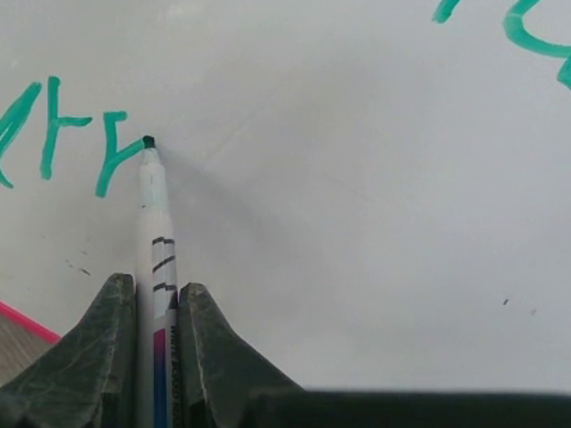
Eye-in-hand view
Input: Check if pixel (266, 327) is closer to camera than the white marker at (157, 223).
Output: no
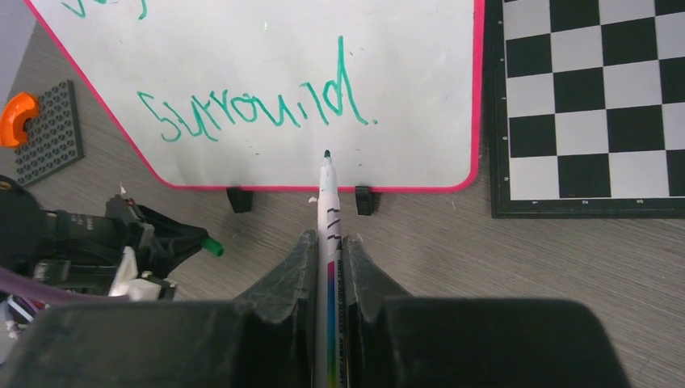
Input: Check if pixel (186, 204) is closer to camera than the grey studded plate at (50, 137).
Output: yes
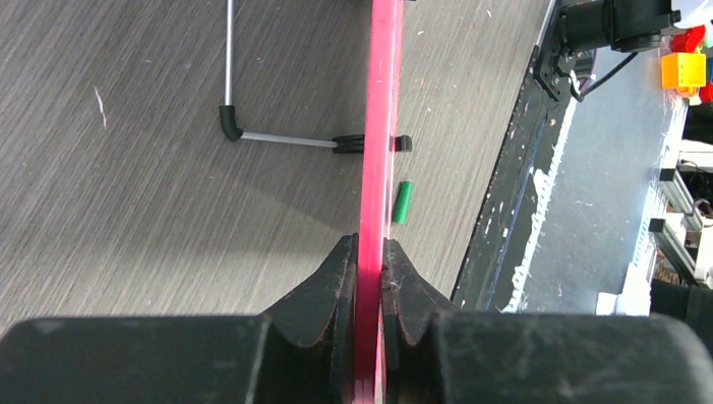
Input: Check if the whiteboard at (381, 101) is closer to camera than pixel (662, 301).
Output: yes
